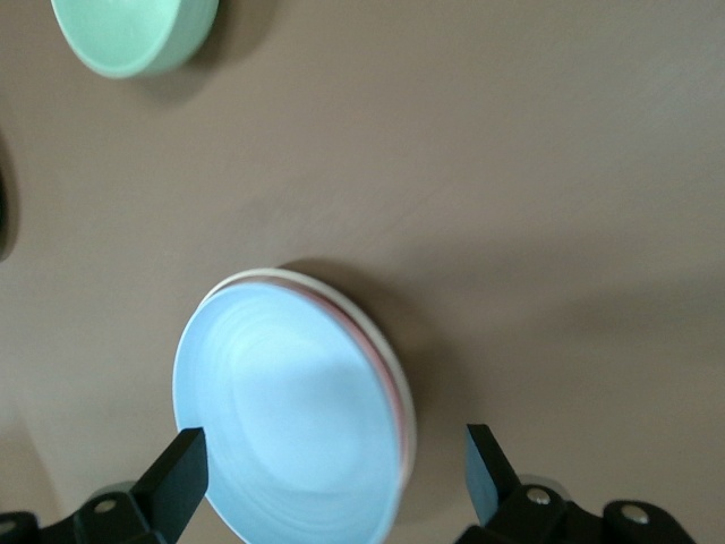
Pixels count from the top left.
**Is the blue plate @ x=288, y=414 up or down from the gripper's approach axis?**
down

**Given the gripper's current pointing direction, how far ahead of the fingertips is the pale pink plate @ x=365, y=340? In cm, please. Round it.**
10

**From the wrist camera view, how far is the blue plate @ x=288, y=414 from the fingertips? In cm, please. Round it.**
15

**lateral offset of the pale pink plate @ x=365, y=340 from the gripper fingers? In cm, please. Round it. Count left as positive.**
-1

